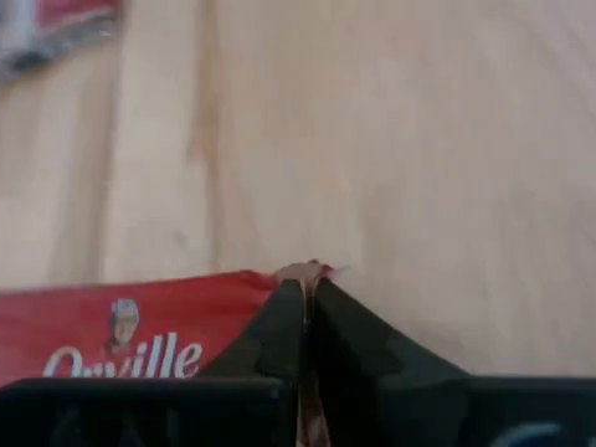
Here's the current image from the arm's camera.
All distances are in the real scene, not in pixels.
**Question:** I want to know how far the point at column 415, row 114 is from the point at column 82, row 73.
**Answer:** Looks like 16.0 cm.

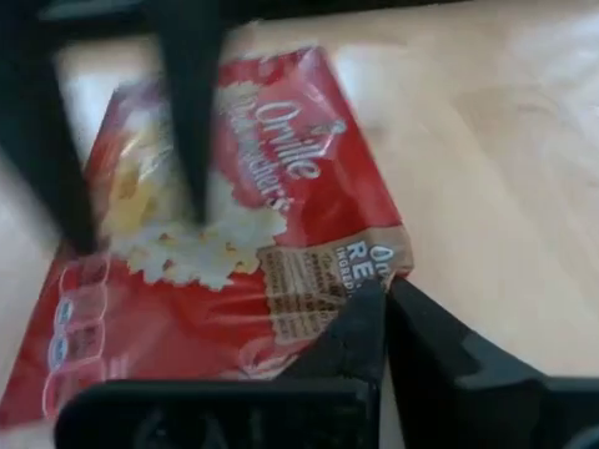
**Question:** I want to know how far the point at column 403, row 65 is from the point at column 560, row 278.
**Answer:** Looks like 11.1 cm.

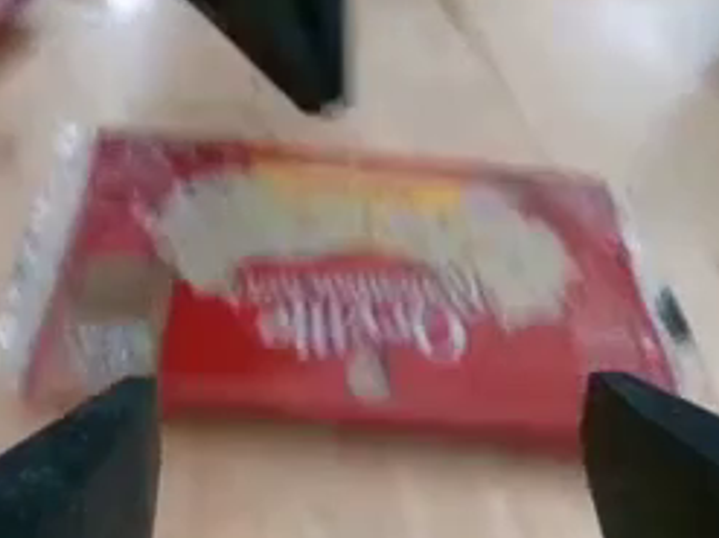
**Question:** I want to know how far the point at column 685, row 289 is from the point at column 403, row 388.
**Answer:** Looks like 11.1 cm.

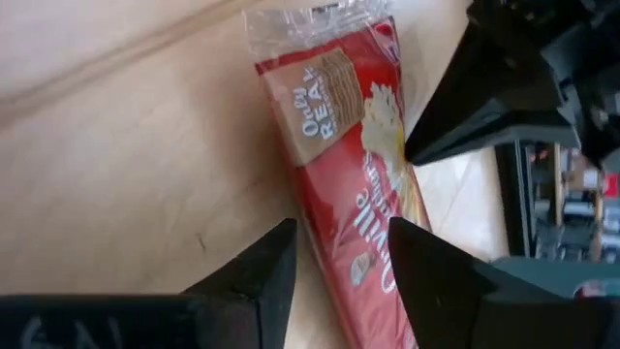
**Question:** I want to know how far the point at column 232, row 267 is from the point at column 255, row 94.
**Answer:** Looks like 5.6 cm.

